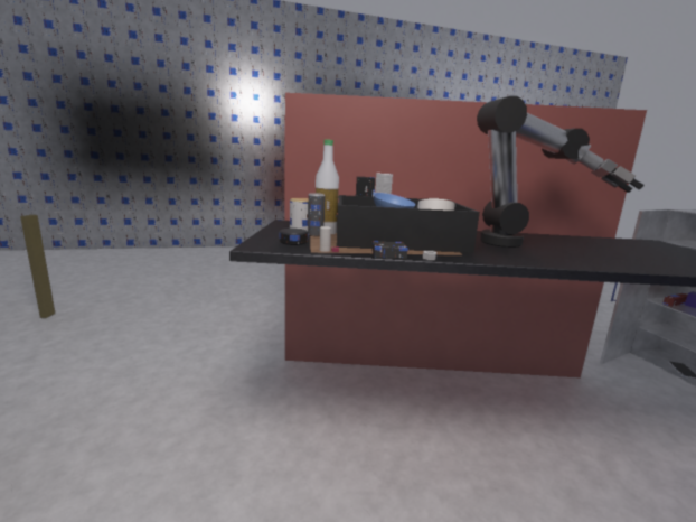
Q1. In three-dimensional space, how far apart are the can seen at (293, 236) and the box seen at (389, 250)? I need it in meters. Answer in a sentence.
A1. The actual distance between the can seen at (293, 236) and the box seen at (389, 250) is close to 0.28 m.

Q2. What's the camera's distance to pixel (641, 482)? I need it in meters. Answer in a sentence.
A2. The estimated depth of pixel (641, 482) from the camera is 1.24 m.

Q3. camera to the can seen at (293, 236) distance pls
I need it in meters. Answer in a sentence.
A3. The can seen at (293, 236) appears at a camera distance of 1.03 m.

Q4. I need the actual distance from pixel (134, 456) to pixel (538, 221), not the on-screen one. I need it in meters. Answer in a sentence.
A4. Measured point to point, pixel (134, 456) and pixel (538, 221) are 1.86 m apart.

Q5. So how far away from us is the bottle seen at (328, 186) in this picture? I need it in meters. Answer in a sentence.
A5. The distance from the camera to the bottle seen at (328, 186) is 1.16 m.

Q6. Depth estimate for the box seen at (389, 250), please. I need it in meters. Answer in a sentence.
A6. The image puts the box seen at (389, 250) at a depth of 0.94 m.

Q7. What is the depth value of pixel (237, 430)? I need it in meters. Answer in a sentence.
A7. The camera sees pixel (237, 430) at a depth of 1.40 m.

